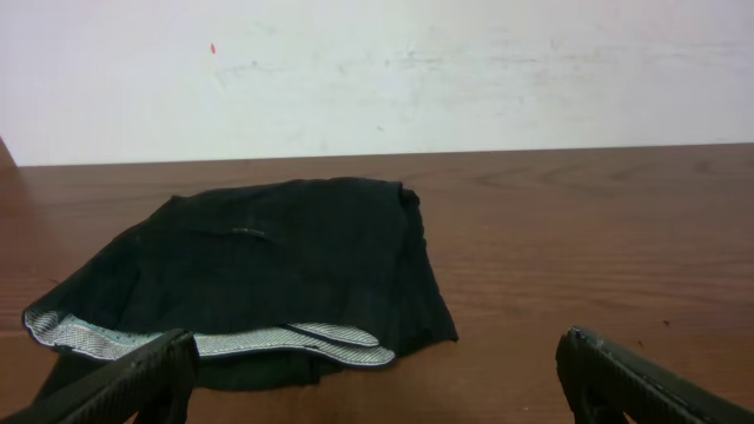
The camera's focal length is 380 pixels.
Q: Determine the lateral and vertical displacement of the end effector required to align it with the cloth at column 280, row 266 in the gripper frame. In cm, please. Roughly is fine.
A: Left 8 centimetres and down 9 centimetres.
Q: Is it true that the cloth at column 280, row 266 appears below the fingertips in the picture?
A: No.
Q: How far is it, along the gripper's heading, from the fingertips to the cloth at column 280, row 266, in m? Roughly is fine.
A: Roughly 0.17 metres.
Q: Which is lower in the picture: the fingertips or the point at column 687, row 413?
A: The point at column 687, row 413.
